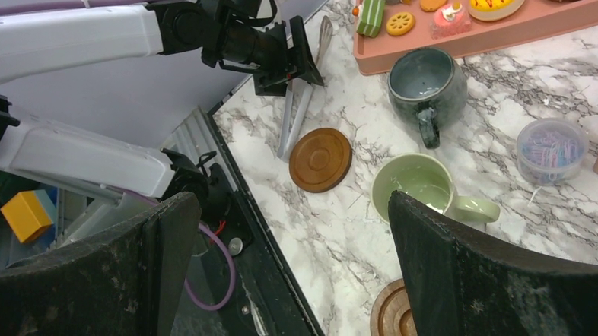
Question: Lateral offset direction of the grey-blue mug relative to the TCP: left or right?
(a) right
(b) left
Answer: (a)

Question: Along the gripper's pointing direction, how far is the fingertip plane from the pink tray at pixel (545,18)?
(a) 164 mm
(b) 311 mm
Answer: (b)

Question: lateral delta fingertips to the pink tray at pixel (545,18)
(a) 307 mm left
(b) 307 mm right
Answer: (b)

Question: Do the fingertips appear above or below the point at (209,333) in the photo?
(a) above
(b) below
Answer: (a)

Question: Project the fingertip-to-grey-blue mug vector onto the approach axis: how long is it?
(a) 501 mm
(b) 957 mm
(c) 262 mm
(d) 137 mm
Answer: (c)

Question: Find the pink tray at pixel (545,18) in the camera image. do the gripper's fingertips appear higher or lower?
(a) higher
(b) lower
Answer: (b)

